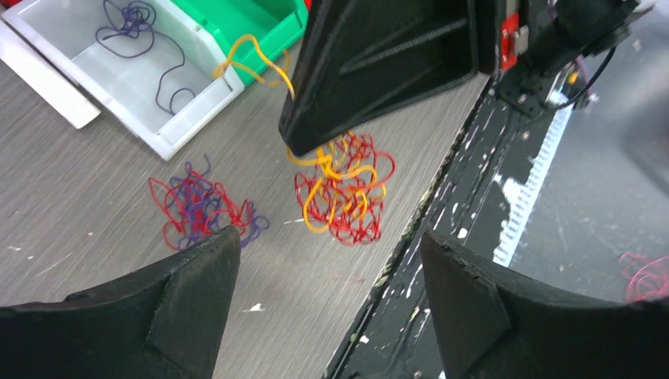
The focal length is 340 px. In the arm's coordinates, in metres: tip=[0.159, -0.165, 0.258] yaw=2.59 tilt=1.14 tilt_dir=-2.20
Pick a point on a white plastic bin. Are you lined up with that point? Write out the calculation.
White plastic bin: at (59, 24)
Spot straight below the gripper: (293, 262)
Gap right in the image ≈ -0.249 m
Gap up in the image ≈ 0.231 m
Image right, in the arm's axes = (cos(yaw), sin(yaw)) = (cos(2.59), sin(2.59)) = (-0.852, 0.524)
Image up, in the arm's axes = (-sin(yaw), cos(yaw)) = (-0.524, -0.852)
Move = gap right · image right + gap up · image up = -0.249 · (-0.852, 0.524) + 0.231 · (-0.524, -0.852) = (0.091, -0.327) m
Goal = tip + move = (0.159, -0.165) + (0.091, -0.327) = (0.250, -0.492) m
Length of the move = √(0.091² + (-0.327)²) = 0.339 m
Lined up (within 0.02 m)? 0.339 ≥ 0.02, so no
